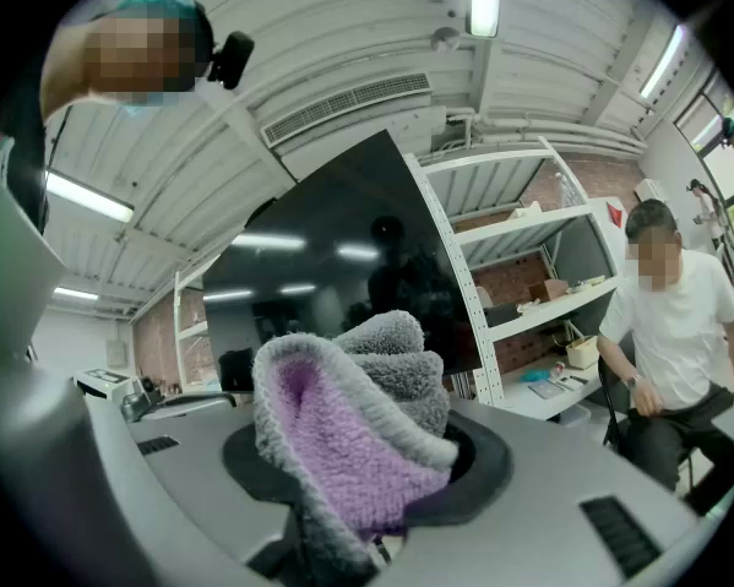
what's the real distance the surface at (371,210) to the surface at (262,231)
474 millimetres

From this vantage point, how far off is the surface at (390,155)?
471 millimetres

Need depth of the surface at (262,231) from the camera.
677 millimetres

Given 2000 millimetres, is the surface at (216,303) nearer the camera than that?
Yep

